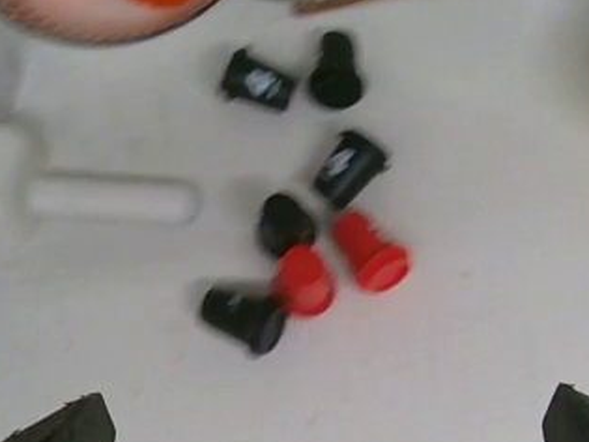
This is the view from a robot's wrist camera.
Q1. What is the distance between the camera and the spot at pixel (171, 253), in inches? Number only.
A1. 17.6

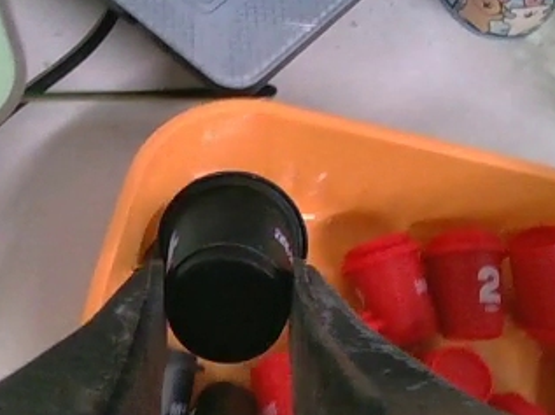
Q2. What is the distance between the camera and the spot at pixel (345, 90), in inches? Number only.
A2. 14.7

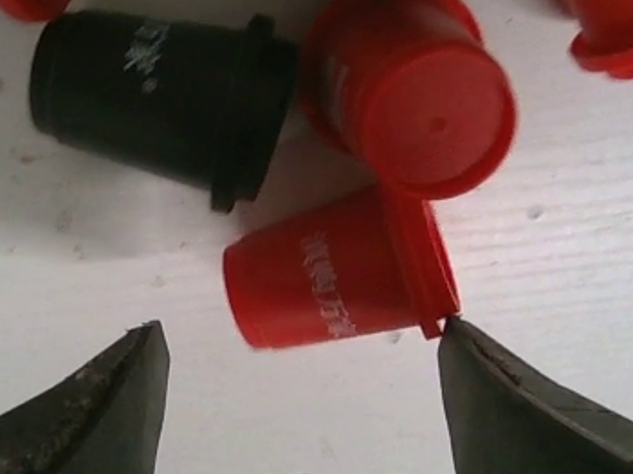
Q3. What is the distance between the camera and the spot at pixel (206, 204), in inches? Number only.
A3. 6.2

